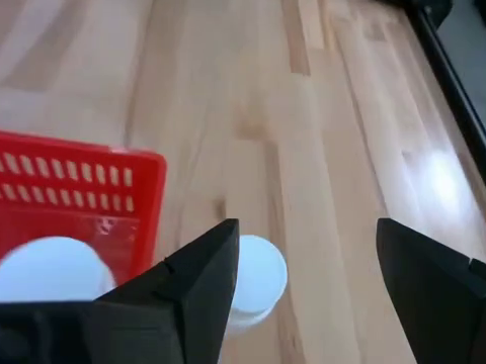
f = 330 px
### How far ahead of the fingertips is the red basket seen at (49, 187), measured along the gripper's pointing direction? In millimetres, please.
78mm

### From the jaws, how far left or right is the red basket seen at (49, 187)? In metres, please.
Left by 0.146m

